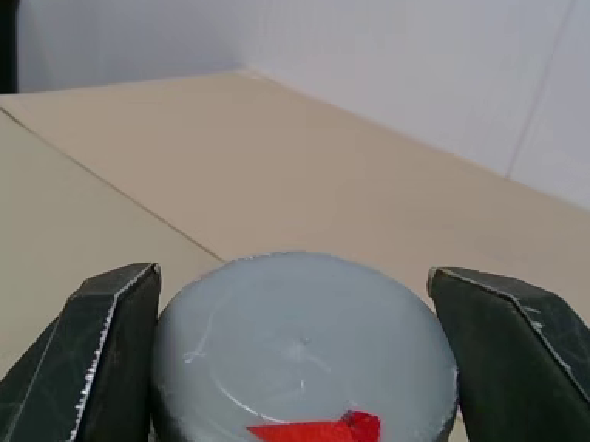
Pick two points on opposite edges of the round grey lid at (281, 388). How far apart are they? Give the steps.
Actual size: about 4.0 cm
Opposite edges: (153, 388), (454, 388)
Apparent size = 454 - 153 = 301 px
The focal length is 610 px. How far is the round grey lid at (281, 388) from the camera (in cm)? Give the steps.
Depth = focal length * actual size / apparent size = 610 * 4.0 / 301 = 8.1 cm
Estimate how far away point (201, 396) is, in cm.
7.7
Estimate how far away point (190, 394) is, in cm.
7.7
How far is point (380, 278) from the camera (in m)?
0.098
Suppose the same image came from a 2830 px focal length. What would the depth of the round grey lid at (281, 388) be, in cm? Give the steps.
Depth = focal length * actual size / apparent size = 2830 * 4.0 / 301 = 37.6 cm
